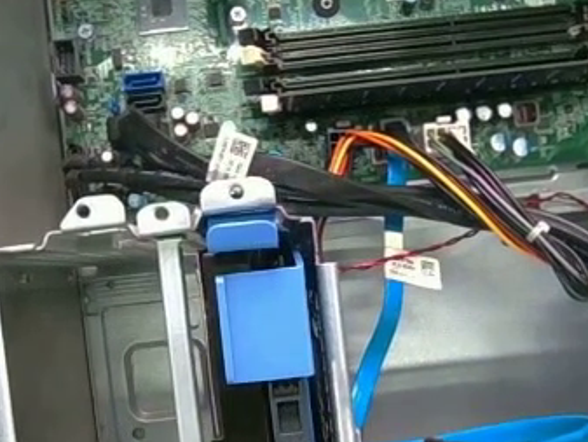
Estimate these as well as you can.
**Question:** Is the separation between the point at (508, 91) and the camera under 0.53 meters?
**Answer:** Yes.

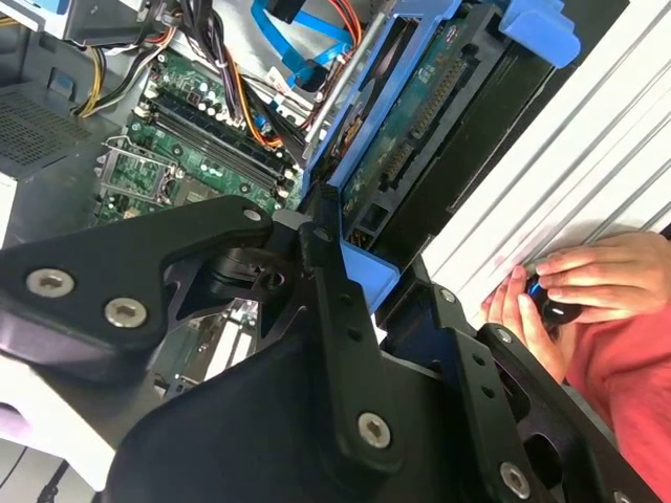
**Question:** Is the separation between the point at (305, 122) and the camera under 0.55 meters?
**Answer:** Yes.

